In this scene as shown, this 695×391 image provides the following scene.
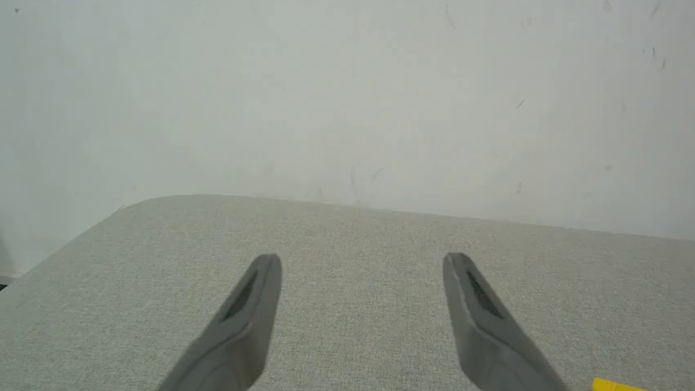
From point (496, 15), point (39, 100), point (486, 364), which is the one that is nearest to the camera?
point (486, 364)

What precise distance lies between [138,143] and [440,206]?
1.703 feet

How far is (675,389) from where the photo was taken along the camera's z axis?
0.774 feet

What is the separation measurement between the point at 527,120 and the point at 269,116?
0.392 metres

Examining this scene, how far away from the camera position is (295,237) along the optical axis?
432 mm

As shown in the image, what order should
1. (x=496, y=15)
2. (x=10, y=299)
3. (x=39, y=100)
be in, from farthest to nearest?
(x=39, y=100) > (x=496, y=15) > (x=10, y=299)

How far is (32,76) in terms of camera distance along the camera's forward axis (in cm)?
68.4

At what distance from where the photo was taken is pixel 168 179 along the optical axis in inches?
28.47

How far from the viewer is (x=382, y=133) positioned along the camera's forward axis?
24.47 inches

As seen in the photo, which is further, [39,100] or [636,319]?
[39,100]

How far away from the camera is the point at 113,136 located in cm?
70.5

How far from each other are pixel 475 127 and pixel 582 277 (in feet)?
0.985

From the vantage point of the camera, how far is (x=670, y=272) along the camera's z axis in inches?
14.35

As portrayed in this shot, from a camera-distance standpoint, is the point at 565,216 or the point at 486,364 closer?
the point at 486,364

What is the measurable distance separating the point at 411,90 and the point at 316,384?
44.7 cm

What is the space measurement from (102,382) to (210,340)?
0.815 ft

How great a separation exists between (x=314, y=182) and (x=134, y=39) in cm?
34.6

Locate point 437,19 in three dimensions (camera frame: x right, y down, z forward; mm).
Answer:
(122, -240, 542)

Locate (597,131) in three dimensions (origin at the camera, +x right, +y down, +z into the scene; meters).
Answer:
(0.367, -0.095, 0.564)

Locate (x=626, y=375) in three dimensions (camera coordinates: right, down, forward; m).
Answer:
(0.186, 0.120, 0.248)

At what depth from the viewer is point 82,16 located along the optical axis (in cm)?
62.7

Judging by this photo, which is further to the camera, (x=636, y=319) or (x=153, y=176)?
(x=153, y=176)

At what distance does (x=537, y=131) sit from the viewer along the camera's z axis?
22.80 inches
